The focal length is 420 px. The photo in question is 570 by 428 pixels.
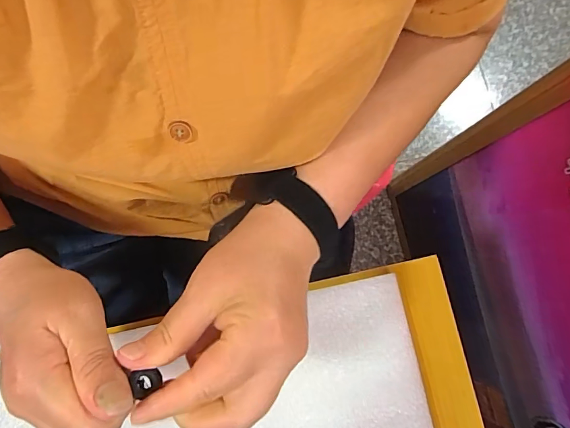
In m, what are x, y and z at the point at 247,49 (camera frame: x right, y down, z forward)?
(-0.018, -0.075, 0.192)

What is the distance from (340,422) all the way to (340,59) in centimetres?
26.4

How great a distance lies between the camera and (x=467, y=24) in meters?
0.297

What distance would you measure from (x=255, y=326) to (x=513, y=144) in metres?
0.426

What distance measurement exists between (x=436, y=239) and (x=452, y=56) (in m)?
0.446

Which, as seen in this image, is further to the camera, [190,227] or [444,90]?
[190,227]

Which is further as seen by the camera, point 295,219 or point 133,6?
point 295,219

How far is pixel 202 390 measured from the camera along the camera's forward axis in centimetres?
20.6

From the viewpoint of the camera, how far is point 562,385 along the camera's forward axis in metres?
0.501

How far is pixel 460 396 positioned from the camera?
34.8cm

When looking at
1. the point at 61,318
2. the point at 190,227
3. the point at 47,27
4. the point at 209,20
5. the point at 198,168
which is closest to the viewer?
the point at 47,27

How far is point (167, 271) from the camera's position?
0.459 meters

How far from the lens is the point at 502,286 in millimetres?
571

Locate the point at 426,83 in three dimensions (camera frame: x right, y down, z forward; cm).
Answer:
(9.9, -9.4, 31.4)

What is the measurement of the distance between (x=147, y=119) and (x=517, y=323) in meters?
0.529

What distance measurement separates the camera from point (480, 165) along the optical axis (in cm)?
56.2

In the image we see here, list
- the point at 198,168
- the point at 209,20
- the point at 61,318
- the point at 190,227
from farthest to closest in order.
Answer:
the point at 190,227, the point at 198,168, the point at 61,318, the point at 209,20

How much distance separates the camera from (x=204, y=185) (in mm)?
304

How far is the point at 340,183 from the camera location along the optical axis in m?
0.287

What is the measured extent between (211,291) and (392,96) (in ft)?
0.603

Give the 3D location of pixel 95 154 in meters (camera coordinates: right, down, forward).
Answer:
(-0.109, -0.034, 0.229)

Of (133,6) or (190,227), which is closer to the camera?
(133,6)

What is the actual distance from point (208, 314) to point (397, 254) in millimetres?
678
